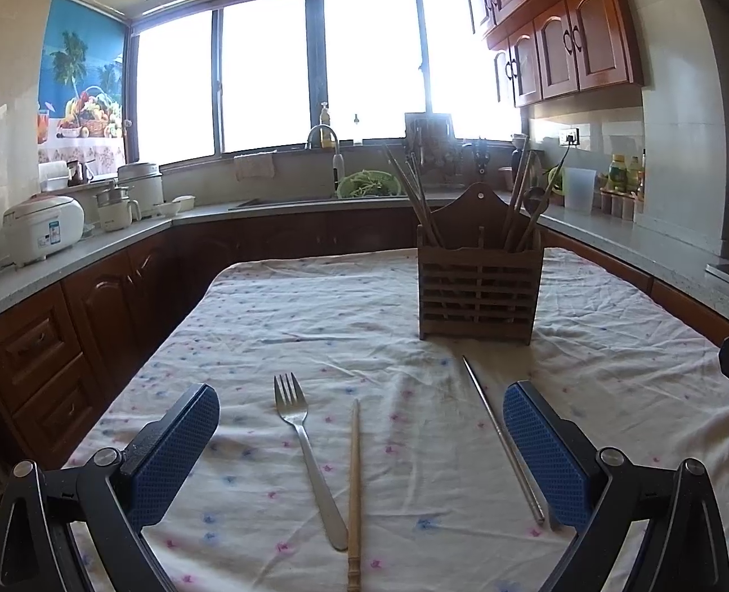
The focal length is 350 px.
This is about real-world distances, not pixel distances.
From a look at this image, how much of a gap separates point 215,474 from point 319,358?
187 millimetres

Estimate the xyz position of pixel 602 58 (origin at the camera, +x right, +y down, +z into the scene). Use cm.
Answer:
(81.6, -79.0, 75.6)

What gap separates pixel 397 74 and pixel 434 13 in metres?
0.53

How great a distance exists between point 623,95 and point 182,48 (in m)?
2.49

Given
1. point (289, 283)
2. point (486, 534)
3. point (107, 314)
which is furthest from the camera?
point (107, 314)

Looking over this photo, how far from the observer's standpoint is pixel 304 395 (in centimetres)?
32.4

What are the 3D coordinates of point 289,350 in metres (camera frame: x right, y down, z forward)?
(-0.090, 0.066, 0.406)

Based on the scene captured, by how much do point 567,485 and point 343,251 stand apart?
139.6 centimetres

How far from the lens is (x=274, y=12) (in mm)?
1622

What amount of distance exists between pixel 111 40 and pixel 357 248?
7.167 ft

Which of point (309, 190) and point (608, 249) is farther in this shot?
point (309, 190)

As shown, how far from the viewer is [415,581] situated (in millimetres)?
149

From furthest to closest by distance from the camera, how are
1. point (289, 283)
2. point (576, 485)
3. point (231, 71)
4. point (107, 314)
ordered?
1. point (231, 71)
2. point (107, 314)
3. point (289, 283)
4. point (576, 485)

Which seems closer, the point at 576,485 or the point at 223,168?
the point at 576,485

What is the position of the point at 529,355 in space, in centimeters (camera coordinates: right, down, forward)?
(19.0, 7.0, 36.6)

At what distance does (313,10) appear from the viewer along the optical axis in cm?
161.8

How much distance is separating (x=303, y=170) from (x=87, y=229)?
1182mm

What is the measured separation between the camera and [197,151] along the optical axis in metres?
1.92

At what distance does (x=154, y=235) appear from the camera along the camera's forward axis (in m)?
1.24

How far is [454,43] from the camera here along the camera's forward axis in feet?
5.65

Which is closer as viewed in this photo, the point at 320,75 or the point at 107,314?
the point at 107,314

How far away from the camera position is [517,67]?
4.456 feet

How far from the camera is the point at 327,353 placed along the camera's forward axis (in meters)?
0.40
